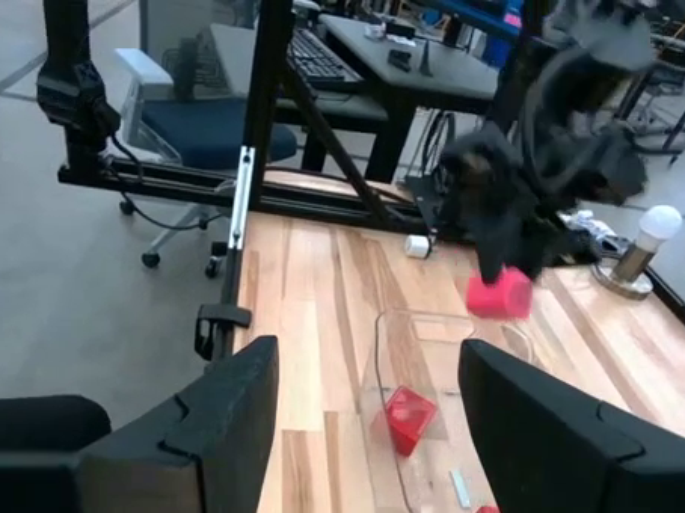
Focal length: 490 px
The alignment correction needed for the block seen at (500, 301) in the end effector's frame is 12.9 cm right and 10.3 cm down.
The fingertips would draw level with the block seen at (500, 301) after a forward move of 26.7 cm.
